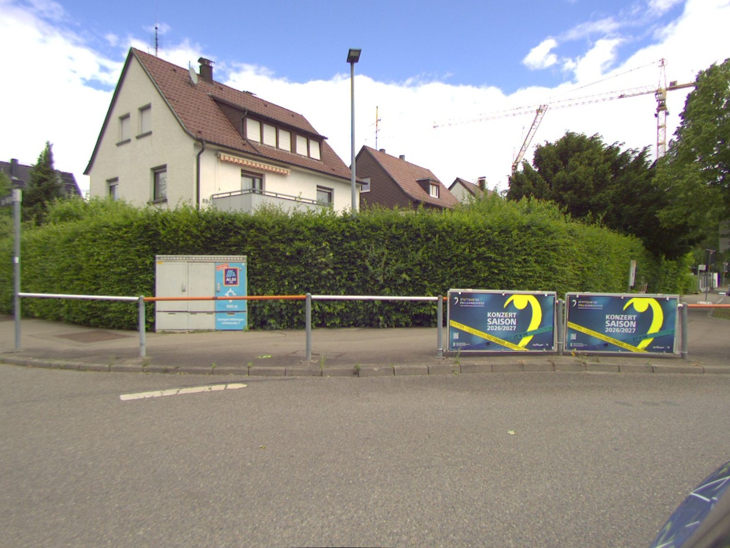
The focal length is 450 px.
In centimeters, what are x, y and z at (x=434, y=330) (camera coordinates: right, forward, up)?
(146, 968, -115)

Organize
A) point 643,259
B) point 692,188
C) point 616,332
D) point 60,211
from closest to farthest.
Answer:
point 616,332 → point 60,211 → point 692,188 → point 643,259

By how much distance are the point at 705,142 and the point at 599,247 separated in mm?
7477

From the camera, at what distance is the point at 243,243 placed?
10.1 metres

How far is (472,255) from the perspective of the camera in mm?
10621

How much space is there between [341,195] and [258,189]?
27.6 ft

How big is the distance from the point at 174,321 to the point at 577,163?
18.2 metres

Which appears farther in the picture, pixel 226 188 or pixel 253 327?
pixel 226 188

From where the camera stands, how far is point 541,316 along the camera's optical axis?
24.6ft

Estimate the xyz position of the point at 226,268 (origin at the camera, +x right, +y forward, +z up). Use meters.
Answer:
(-3.08, 9.90, 0.11)

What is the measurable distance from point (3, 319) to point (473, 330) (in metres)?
13.2

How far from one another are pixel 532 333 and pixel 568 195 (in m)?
14.7

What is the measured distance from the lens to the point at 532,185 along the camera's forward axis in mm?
21721

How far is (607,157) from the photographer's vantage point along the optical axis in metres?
21.5

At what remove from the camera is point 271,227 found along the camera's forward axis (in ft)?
33.5

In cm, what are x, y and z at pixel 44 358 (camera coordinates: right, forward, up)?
(-485, 662, -123)

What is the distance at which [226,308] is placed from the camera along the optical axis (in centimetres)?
991

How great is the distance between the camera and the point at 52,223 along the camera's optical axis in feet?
40.5

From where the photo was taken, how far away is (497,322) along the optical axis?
7357 millimetres

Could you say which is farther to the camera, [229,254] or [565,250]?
[565,250]

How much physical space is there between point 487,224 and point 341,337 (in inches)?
178

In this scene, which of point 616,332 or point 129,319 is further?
point 129,319

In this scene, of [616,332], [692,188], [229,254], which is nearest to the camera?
[616,332]
